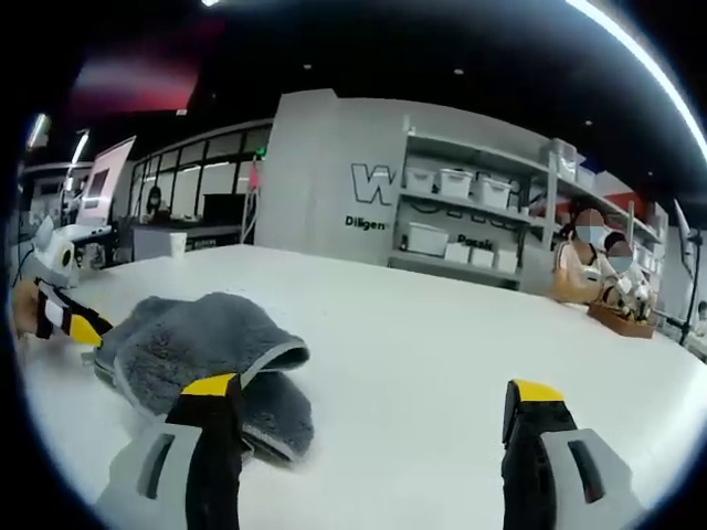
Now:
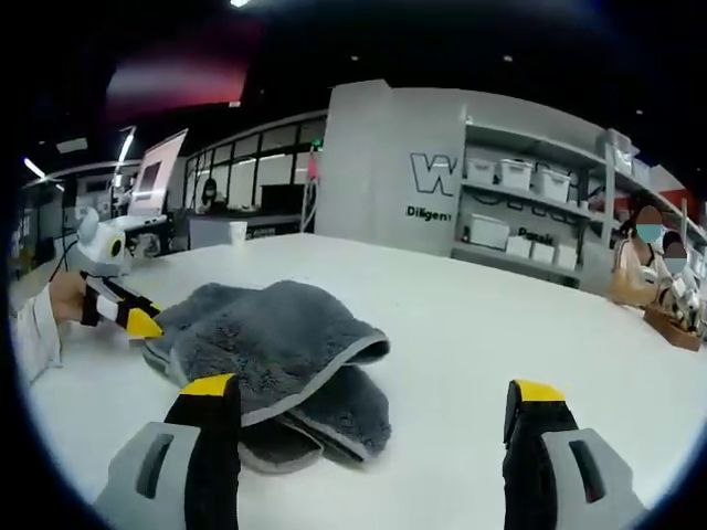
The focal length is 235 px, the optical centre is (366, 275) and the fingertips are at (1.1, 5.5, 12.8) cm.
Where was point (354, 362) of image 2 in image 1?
[276, 368]
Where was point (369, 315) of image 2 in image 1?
[295, 324]
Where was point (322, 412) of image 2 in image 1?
[247, 414]
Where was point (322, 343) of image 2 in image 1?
[242, 350]
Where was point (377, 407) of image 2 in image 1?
[298, 410]
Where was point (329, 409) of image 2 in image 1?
[254, 411]
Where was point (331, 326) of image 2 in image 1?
[251, 334]
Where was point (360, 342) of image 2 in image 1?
[277, 349]
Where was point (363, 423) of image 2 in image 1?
[285, 424]
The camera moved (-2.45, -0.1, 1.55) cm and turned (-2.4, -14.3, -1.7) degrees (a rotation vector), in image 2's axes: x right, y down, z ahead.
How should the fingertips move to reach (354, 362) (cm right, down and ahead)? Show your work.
In image 1: (276, 368)
Lens distortion: too large to triangulate
Depth by eye ~ 18.8 cm
Right of the camera ~ -1.1 cm
Down from the camera ~ 7.4 cm
From the fingertips = (right, down, depth) - fingertips = (-1.1, 7.4, 18.8) - (1.1, 5.5, 12.8) = (-2.2, 1.9, 6.0) cm
Between the fingers? no
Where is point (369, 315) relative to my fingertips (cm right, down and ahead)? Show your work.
In image 1: (295, 324)
Lens distortion: too large to triangulate
Depth by eye ~ 37.2 cm
Right of the camera = (x - centre x) * depth / focal length = (369 - 366) * 37.2 / 235 = 0.5 cm
Down from the camera = (y - centre y) * depth / focal length = (315 - 275) * 37.2 / 235 = 6.3 cm
From the fingertips = (right, down, depth) - fingertips = (0.5, 6.3, 37.2) - (1.1, 5.5, 12.8) = (-0.6, 0.8, 24.4) cm
Between the fingers? no
